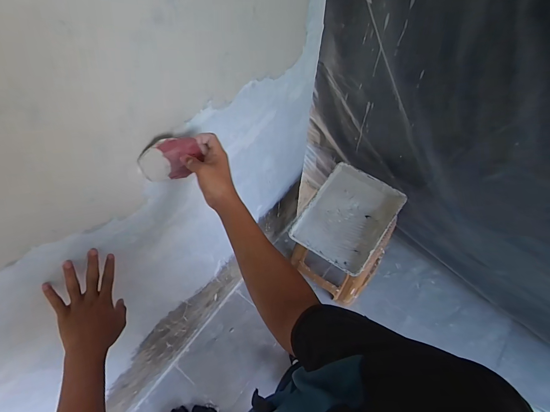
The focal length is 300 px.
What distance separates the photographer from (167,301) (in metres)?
0.88

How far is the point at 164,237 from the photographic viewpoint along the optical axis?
2.177 ft

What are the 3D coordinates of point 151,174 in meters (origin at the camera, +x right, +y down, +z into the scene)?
(-0.208, -0.054, 0.502)

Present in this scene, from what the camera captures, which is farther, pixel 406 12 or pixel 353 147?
pixel 353 147

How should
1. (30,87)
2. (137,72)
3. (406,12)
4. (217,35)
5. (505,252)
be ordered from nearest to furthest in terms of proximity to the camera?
(30,87)
(137,72)
(217,35)
(406,12)
(505,252)

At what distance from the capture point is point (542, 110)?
535mm

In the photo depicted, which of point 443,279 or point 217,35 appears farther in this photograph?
point 443,279

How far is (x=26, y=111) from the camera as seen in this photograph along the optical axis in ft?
1.02

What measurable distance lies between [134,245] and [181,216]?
0.12 metres

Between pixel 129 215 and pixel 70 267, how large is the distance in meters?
0.12

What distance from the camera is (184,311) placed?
3.381ft

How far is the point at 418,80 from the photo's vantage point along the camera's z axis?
723mm

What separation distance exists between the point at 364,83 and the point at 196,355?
122.2cm

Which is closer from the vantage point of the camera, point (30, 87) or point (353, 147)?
point (30, 87)

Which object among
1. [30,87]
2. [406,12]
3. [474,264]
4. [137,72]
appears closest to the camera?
[30,87]

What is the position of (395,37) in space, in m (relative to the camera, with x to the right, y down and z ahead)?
(0.274, -0.385, 0.677)

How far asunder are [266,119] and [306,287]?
17.02 inches

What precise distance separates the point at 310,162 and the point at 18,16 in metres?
1.22

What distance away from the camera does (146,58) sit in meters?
0.39

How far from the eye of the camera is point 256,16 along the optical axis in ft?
1.64

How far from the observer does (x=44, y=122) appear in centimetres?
33.1

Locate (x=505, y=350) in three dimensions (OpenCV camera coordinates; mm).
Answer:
(947, 595, 1219)

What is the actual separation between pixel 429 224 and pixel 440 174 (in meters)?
0.33
